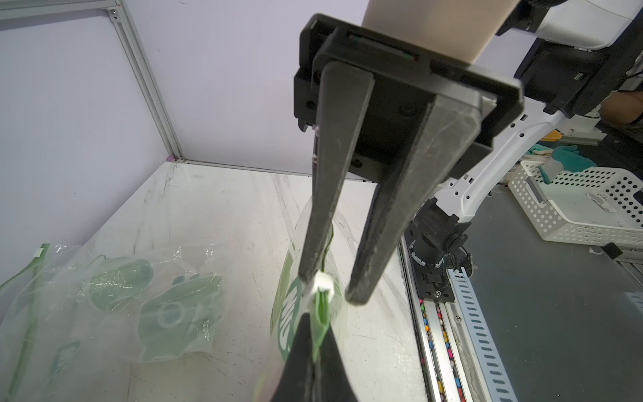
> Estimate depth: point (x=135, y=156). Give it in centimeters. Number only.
63.5
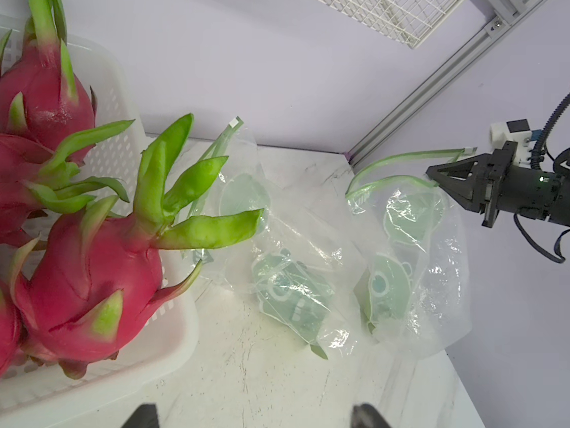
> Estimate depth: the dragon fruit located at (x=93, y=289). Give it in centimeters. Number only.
22.5
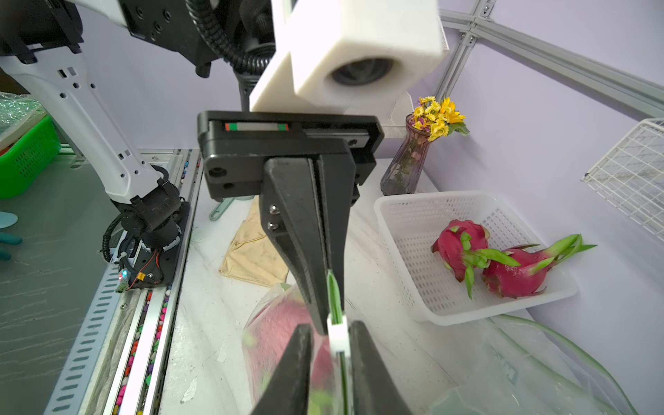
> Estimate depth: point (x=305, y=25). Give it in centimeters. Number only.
6.1
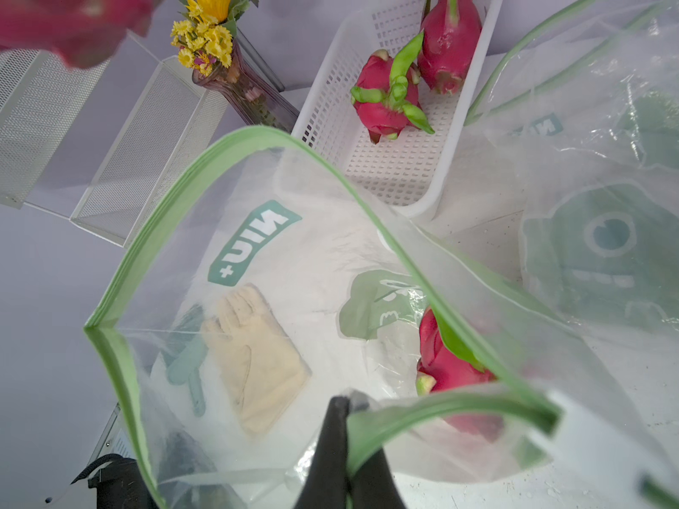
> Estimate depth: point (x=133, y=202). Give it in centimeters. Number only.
54.4
